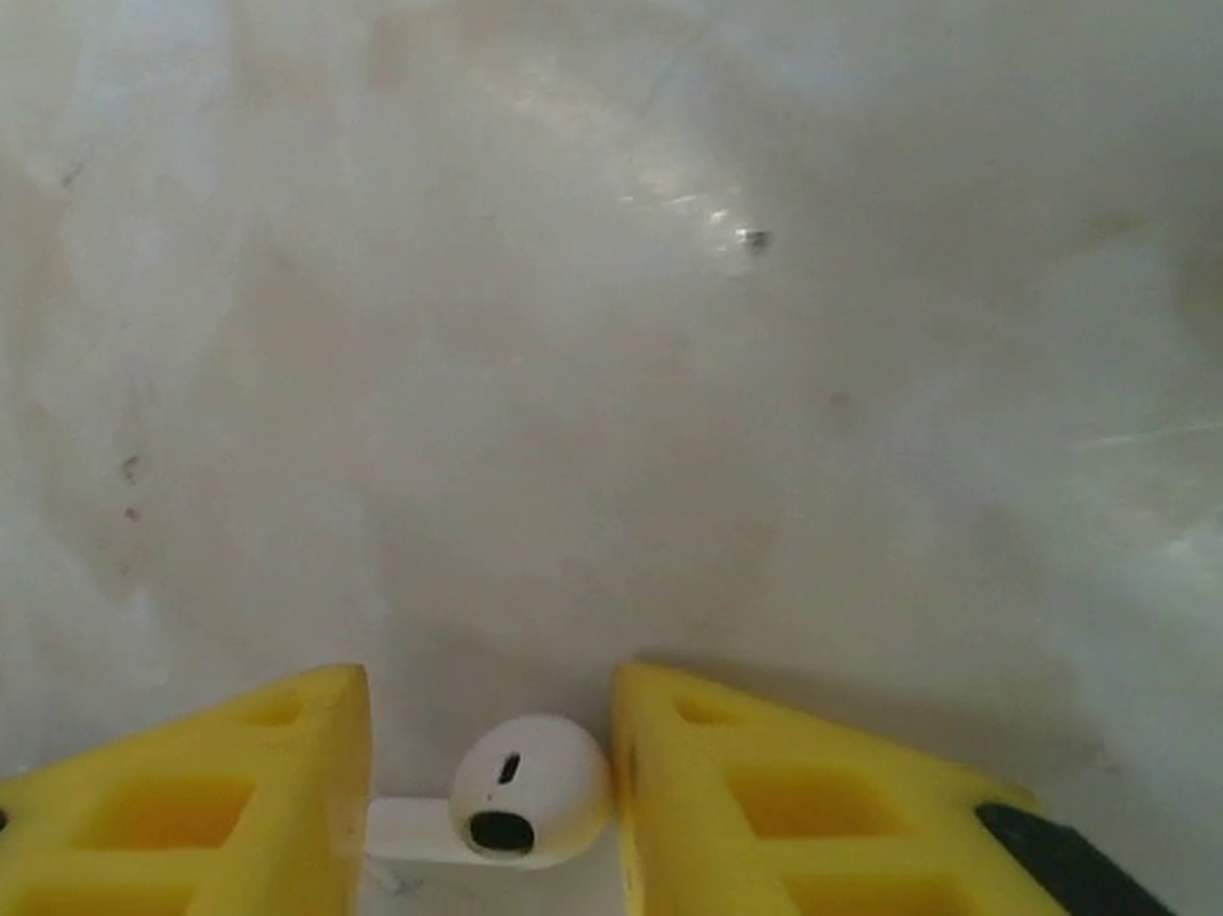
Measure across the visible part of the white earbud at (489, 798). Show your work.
Real span ≈ 1.3 cm
Edges: (489, 732), (489, 865)
Span in the image = 865 − 732 = 133 px
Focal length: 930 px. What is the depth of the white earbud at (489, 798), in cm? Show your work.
Distance from the camera = focal length × real span / span in the image = 930 × 1.3 / 133 = 9.1 cm
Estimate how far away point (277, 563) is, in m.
0.109
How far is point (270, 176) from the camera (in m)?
0.103
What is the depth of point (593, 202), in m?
0.089
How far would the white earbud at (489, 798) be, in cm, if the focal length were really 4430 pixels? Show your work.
Distance from the camera = focal length × real span / span in the image = 4430 × 1.3 / 133 = 43.3 cm
